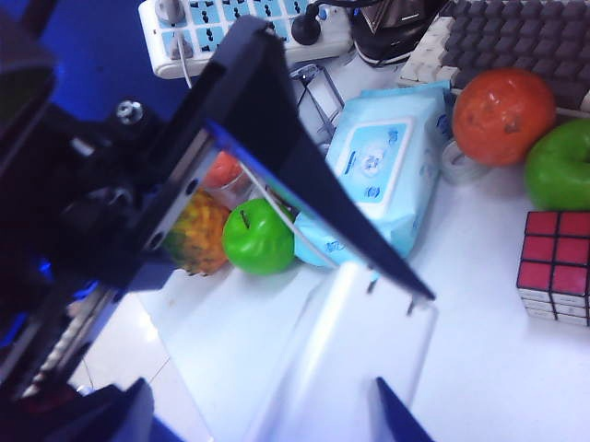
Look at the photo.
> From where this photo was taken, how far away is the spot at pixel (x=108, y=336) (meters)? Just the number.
1.697
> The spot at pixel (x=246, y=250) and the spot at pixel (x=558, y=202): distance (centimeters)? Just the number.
26.9
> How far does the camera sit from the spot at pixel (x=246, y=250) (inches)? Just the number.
16.5
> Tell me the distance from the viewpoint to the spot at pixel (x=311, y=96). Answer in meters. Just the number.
0.448
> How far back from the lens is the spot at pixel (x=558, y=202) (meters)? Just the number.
0.284
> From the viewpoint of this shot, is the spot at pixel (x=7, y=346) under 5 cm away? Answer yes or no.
no
